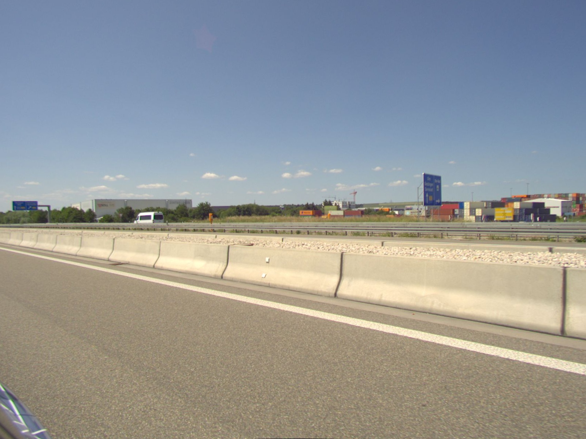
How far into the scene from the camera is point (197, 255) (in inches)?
403

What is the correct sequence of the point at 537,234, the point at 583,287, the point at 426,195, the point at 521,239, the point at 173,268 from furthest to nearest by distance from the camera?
the point at 426,195
the point at 521,239
the point at 537,234
the point at 173,268
the point at 583,287

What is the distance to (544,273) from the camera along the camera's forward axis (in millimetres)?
4801

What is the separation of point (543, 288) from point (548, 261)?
103cm

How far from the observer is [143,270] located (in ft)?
36.9

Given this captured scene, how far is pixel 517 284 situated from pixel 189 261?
816 cm

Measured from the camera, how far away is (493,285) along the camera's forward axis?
5.18m

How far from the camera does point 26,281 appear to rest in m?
9.28

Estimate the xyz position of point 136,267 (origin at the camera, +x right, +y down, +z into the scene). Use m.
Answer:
(-5.02, 1.50, 11.82)

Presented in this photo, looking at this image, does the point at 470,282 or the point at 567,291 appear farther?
the point at 470,282

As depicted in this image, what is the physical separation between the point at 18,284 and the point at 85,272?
2131 millimetres

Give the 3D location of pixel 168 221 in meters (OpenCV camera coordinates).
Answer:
(-19.73, 0.31, 58.52)

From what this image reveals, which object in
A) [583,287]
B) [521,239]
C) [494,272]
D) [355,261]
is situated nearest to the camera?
[583,287]

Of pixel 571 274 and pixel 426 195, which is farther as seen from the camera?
pixel 426 195

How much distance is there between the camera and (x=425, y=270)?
5910mm

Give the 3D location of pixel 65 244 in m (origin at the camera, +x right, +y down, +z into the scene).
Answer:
(-10.90, 1.14, 17.72)

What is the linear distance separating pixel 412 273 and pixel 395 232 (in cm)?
2065

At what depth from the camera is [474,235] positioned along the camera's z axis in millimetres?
25472

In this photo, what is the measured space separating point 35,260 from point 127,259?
16.3 ft

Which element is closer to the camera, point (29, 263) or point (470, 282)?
point (470, 282)

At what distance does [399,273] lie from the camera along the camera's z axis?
6176 mm

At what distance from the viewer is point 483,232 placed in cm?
2204

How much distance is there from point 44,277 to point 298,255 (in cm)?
729
